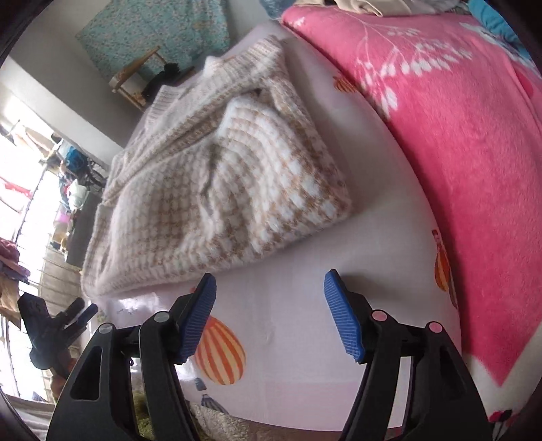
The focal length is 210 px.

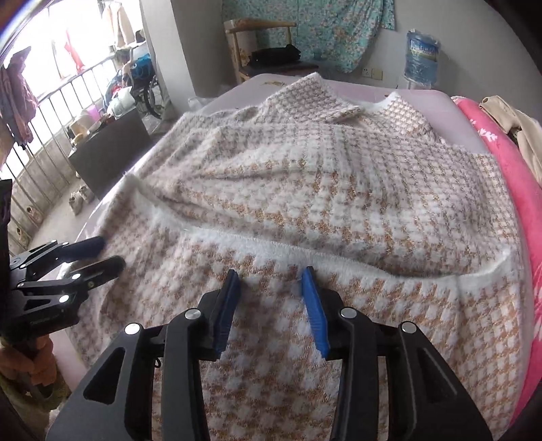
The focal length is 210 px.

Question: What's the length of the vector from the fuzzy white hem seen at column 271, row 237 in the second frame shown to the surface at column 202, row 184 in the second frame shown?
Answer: 81 mm

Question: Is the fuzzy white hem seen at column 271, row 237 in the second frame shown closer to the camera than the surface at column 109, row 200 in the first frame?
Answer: yep

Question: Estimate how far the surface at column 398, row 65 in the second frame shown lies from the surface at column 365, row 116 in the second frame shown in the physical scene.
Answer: 1556 mm

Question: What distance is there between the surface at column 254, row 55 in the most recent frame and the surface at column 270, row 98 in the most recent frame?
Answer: 959 mm

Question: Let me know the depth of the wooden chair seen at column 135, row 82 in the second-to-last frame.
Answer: 1146 mm

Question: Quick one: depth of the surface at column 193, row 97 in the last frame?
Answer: 1245 mm

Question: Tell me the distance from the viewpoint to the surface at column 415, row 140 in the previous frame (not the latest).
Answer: 121 mm

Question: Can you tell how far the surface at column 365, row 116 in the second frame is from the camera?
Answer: 246 mm

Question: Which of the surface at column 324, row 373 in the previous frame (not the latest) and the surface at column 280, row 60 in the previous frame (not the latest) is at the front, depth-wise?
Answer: the surface at column 324, row 373 in the previous frame (not the latest)

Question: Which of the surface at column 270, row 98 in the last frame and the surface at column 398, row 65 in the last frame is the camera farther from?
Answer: the surface at column 398, row 65 in the last frame

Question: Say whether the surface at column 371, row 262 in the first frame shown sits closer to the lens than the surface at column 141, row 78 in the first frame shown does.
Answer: yep

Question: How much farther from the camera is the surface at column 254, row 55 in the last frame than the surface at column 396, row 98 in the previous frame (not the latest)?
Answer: 750 mm

